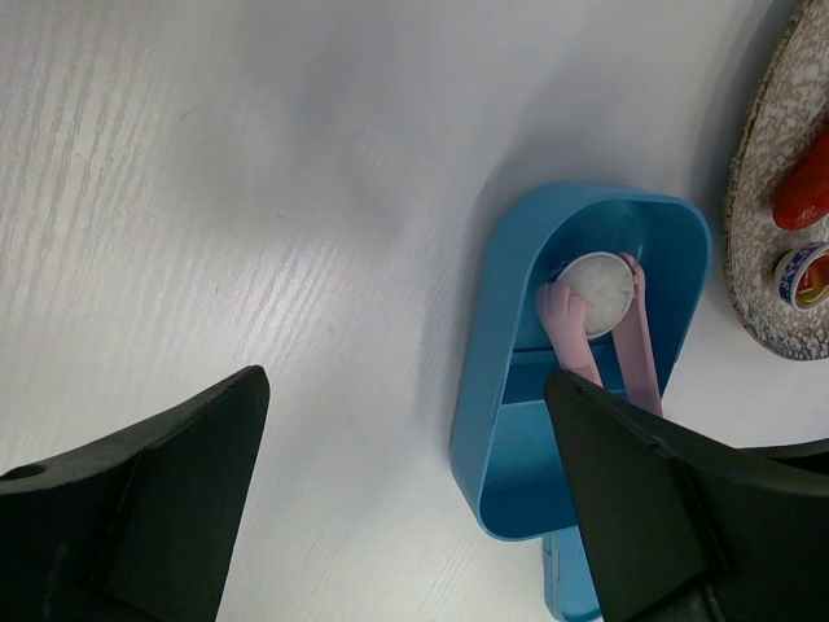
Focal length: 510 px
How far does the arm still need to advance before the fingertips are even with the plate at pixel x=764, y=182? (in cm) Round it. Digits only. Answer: 15
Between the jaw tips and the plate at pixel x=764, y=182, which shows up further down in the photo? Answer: the jaw tips
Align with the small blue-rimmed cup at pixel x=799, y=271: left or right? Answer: right
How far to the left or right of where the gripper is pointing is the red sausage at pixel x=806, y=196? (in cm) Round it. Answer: right by 21
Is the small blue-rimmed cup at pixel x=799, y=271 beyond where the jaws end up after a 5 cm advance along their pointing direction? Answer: yes
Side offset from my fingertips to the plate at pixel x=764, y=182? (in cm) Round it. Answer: right by 19
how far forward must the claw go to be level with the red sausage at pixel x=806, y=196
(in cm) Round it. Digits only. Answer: 14
